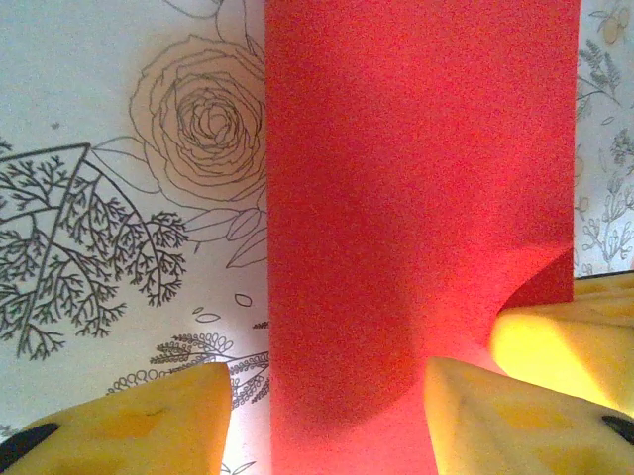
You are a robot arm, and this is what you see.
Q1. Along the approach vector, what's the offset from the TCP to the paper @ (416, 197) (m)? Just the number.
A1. 0.031

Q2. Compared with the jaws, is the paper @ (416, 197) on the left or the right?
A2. right

